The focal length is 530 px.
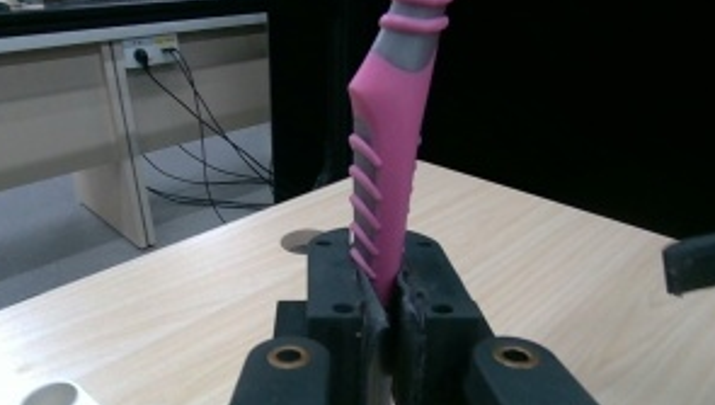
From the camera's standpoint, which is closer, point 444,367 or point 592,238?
point 444,367

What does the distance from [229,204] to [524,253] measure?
1600mm

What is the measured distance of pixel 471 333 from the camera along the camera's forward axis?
0.257 feet

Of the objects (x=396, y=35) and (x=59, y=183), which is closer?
(x=396, y=35)

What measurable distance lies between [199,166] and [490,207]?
1.776 meters

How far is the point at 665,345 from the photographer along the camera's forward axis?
366 mm

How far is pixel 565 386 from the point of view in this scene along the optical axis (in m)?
0.065

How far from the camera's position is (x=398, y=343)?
87mm

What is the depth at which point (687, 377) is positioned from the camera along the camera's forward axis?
33.9cm

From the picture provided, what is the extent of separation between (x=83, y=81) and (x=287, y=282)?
1271 millimetres

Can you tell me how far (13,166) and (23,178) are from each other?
0.140 feet

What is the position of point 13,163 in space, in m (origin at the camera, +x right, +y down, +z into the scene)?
(-0.915, -0.104, 1.350)

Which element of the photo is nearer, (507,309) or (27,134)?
(507,309)

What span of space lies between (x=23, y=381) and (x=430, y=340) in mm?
342

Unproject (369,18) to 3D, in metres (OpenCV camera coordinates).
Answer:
(0.029, -0.469, 1.380)

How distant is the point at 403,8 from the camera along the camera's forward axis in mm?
77

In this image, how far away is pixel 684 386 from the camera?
0.332 metres

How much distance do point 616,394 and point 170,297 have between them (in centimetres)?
32.1

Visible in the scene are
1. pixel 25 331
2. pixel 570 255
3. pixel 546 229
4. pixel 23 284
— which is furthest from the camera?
pixel 23 284

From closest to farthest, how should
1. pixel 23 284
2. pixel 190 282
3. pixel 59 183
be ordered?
pixel 190 282 < pixel 23 284 < pixel 59 183

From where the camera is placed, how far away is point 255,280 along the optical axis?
1.413 ft

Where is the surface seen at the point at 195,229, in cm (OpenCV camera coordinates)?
(-56.6, 9.4, 180.0)

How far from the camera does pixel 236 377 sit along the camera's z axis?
32.8cm
